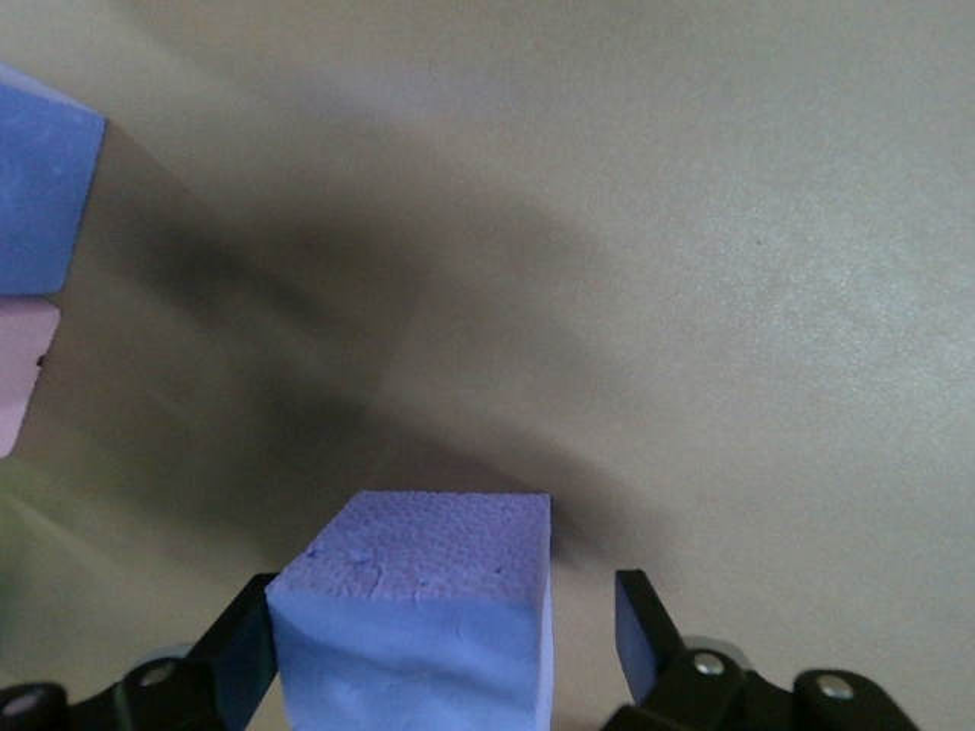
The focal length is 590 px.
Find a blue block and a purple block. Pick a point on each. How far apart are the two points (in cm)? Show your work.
Blue block: at (52, 136), depth ≈ 16.3 cm
Purple block: at (412, 616), depth ≈ 12.6 cm
Difference in the image plane ≈ 15.8 cm
Depth difference = 16.3 - 12.6 = 3.7 cm
Straight-line distance = sqrt(difference in the image plane^2 + depth difference^2) = sqrt(15.8^2 + 3.7^2) = 16.2 cm
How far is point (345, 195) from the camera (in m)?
0.170
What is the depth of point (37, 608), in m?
0.217
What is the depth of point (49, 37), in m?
0.175
